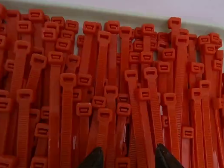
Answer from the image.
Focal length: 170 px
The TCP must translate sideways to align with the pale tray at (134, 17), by 0.004 m to the right.
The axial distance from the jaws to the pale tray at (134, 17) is 0.074 m.
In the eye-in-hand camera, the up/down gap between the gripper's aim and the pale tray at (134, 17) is 0.068 m up.
